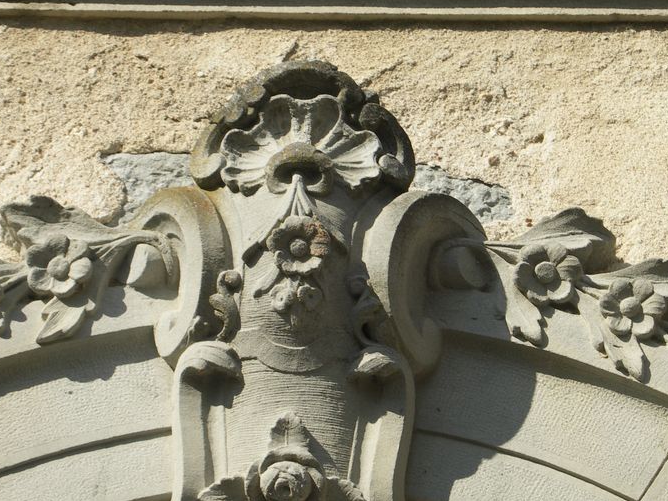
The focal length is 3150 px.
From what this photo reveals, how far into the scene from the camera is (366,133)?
19.5 feet

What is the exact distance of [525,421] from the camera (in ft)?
18.9

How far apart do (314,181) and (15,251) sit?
26.8 inches

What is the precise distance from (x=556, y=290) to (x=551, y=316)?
0.06 metres

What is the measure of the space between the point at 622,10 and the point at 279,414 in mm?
1771

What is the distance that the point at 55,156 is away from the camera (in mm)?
6434

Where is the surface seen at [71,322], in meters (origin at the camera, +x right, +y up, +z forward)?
(-0.48, -0.13, 5.72)

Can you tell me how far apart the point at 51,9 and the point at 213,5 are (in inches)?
13.9

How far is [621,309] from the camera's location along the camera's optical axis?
5.86 meters

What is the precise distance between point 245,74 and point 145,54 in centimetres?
23

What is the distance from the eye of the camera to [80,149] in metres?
6.46

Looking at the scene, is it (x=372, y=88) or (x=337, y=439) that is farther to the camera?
(x=372, y=88)

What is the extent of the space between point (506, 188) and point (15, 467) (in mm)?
1314

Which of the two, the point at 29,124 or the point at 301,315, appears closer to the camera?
the point at 301,315

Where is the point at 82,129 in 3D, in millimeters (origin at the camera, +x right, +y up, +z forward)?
(-520, 250, 6520)

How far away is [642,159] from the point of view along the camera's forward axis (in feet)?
21.4

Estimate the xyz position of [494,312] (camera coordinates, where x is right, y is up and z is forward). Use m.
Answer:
(0.30, -0.12, 5.89)

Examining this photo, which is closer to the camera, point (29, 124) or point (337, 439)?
point (337, 439)

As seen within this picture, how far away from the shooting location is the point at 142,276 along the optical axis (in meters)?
5.84

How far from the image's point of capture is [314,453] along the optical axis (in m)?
5.47

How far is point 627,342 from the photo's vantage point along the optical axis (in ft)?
19.0
